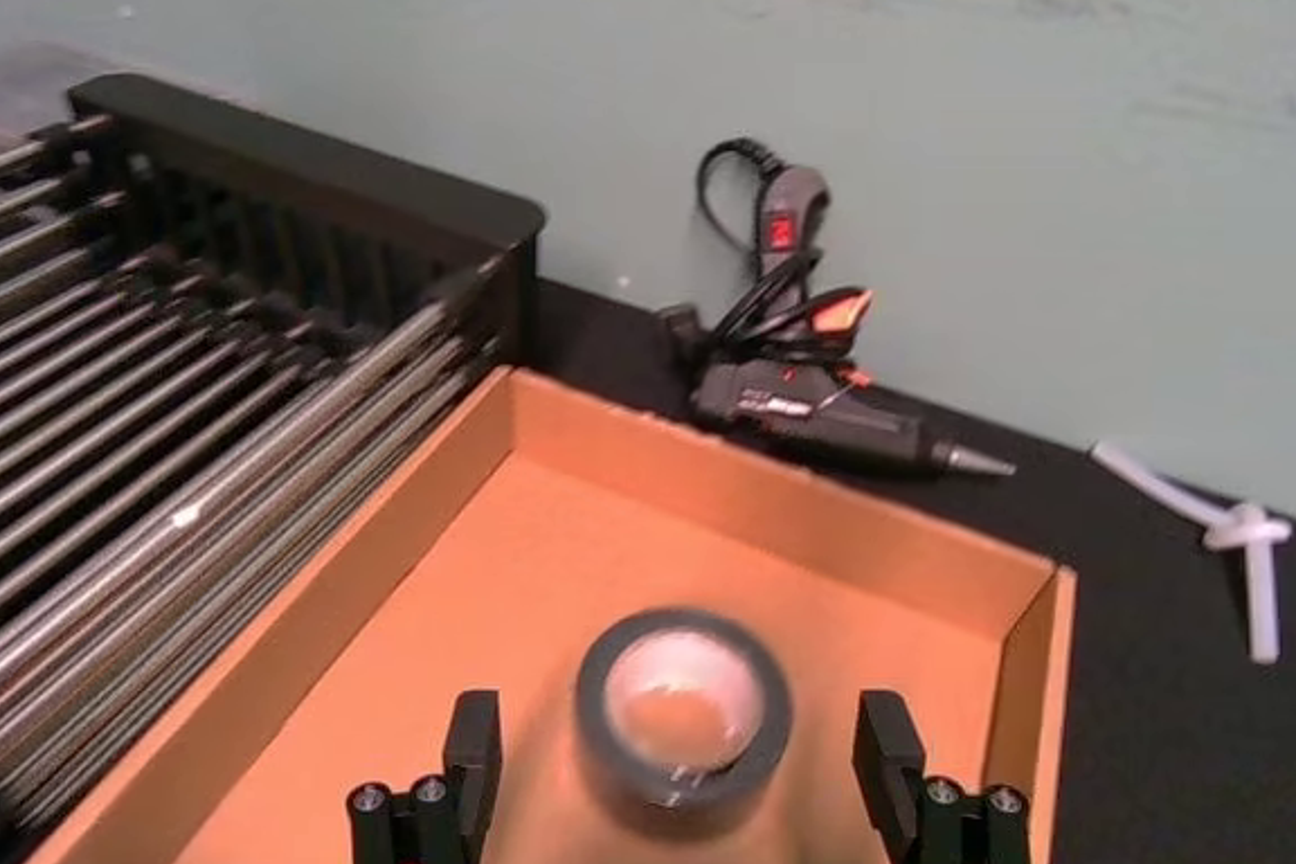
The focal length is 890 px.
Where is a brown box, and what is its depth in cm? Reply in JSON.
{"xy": [556, 511], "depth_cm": 32.2}
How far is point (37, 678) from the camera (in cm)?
18.2
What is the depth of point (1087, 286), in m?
0.325
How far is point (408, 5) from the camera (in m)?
0.383
